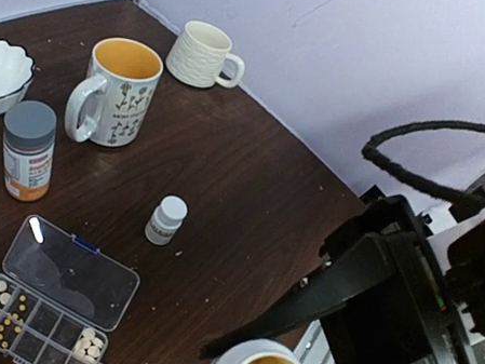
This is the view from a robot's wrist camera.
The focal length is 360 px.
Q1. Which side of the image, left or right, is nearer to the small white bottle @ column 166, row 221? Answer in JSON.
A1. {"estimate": "left"}

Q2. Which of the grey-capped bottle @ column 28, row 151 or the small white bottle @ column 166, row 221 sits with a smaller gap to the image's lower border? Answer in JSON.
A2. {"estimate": "the small white bottle"}

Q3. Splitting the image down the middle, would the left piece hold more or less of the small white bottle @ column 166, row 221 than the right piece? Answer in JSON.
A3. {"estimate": "more"}

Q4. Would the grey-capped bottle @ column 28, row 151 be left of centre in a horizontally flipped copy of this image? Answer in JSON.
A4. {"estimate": "no"}

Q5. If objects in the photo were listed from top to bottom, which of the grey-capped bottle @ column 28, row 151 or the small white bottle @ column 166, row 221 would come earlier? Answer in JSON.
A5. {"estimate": "the grey-capped bottle"}

